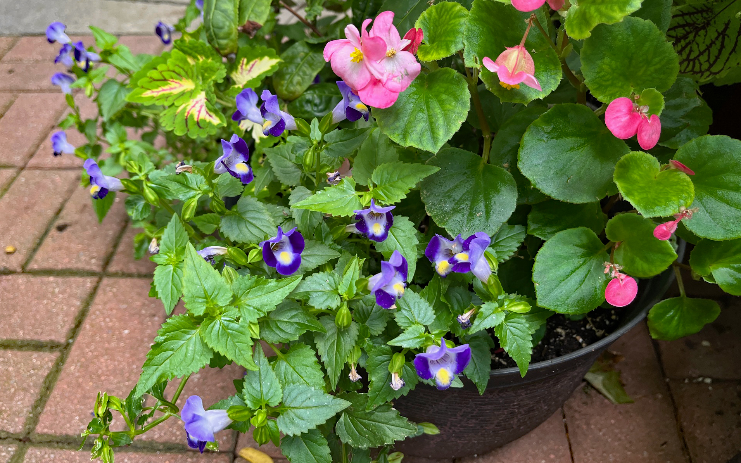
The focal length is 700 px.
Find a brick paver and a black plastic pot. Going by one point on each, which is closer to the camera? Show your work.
Brick paver: pixel (104, 353), depth ≈ 77.1 cm
Black plastic pot: pixel (512, 394), depth ≈ 57.2 cm
Compare the depths: 57.2 < 77.1
Answer: black plastic pot
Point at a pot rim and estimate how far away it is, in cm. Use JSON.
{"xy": [645, 304], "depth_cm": 57.9}
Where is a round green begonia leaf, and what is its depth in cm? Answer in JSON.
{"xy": [570, 155], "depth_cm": 50.6}
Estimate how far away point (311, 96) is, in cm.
72.6
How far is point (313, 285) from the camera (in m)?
0.487
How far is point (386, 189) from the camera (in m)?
0.495
